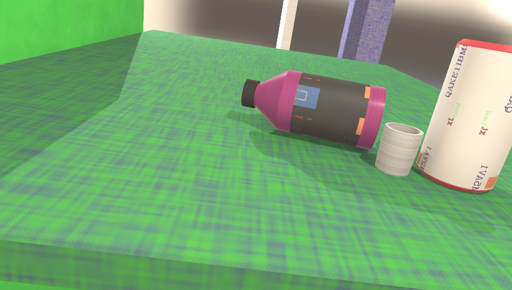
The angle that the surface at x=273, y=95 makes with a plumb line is 16°.
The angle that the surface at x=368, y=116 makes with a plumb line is 14°.
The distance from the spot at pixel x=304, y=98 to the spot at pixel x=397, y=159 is 4 inches.
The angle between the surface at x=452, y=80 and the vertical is 0°.
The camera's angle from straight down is 69°.
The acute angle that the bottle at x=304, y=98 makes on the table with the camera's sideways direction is 13°.
